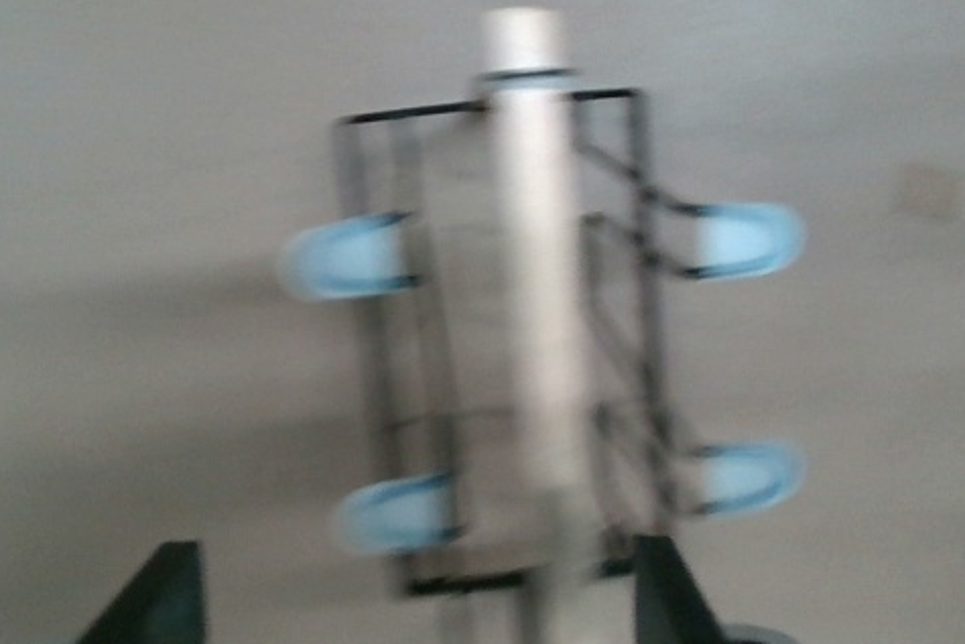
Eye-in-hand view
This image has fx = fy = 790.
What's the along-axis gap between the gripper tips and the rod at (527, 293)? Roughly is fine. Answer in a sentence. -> The remaining forward travel before the fingers are even with the rod at (527, 293) is 5 cm.
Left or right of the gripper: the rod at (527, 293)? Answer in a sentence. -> In the photo, the rod at (527, 293) is found to the right of the gripper.
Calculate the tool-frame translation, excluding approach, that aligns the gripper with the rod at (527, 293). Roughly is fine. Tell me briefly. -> Move 3 cm right and 5 cm up.
